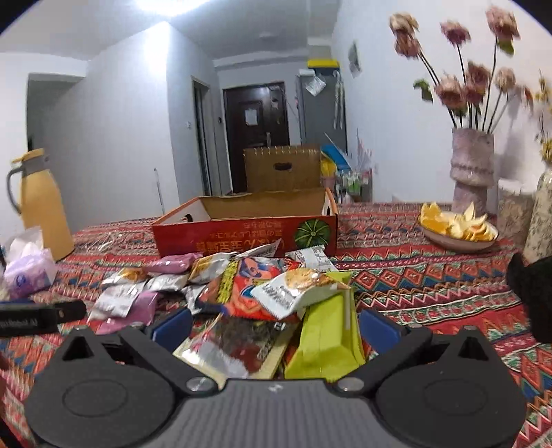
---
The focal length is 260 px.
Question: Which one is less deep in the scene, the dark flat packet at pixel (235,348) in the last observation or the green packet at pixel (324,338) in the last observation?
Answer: green packet

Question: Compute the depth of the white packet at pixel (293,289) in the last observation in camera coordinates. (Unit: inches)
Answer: 9.3

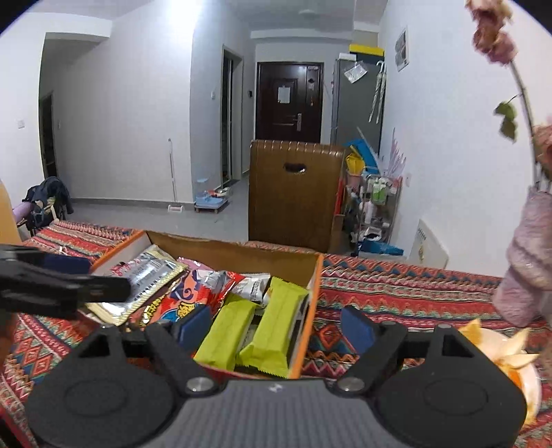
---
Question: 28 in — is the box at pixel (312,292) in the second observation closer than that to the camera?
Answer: yes

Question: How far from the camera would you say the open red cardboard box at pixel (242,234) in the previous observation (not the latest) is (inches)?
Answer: 16.1

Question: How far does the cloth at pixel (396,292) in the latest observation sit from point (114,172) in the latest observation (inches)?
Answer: 135.9

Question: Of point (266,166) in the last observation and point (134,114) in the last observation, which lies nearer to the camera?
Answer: point (266,166) in the last observation

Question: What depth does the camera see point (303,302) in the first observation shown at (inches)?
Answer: 8.6

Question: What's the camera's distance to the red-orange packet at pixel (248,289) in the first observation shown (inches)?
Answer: 10.2

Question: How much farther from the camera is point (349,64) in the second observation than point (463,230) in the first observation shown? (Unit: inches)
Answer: 69.3

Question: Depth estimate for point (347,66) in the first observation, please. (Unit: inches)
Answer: 82.7

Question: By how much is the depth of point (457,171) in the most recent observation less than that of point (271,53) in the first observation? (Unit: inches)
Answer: 108.0

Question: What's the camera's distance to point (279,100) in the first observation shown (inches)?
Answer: 165.3

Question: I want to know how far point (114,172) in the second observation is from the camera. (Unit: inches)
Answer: 107.7

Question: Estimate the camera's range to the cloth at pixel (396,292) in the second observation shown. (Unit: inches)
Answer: 16.0

